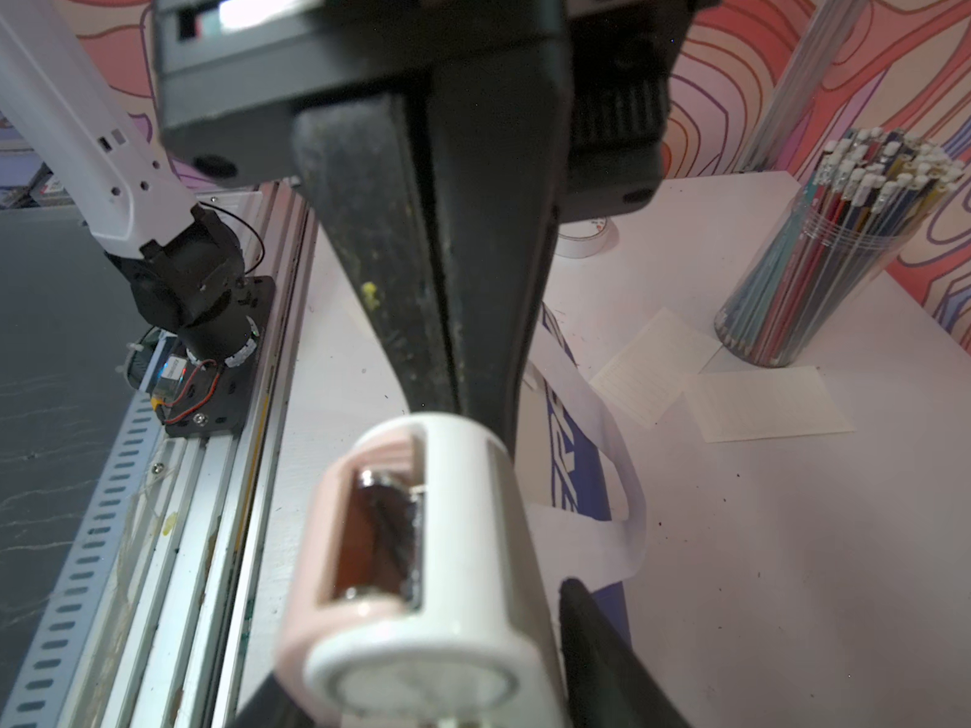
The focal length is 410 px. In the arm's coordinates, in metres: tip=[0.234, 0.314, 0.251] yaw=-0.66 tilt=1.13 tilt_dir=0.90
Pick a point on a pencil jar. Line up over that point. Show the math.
Pencil jar: pixel (810, 287)
Spot straight below the gripper: (452, 677)
Gap right in the picture ~ 0.303 m
Gap up in the picture ~ 0.254 m
Picture right, in the arm's axes = (cos(yaw), sin(yaw)) = (cos(-0.66), sin(-0.66)) = (0.790, -0.613)
Picture up, in the arm's axes = (-sin(yaw), cos(yaw)) = (0.613, 0.790)
Move = gap right * picture right + gap up * picture up = 0.303 * (0.790, -0.613) + 0.254 * (0.613, 0.790) = (0.395, 0.015) m
Goal = tip + move = (0.234, 0.314) + (0.395, 0.015) = (0.629, 0.329) m
Length of the move = sqrt(0.395**2 + 0.015**2) = 0.395 m
Already lined up (within 0.02 m)? 0.395 >= 0.02, so no
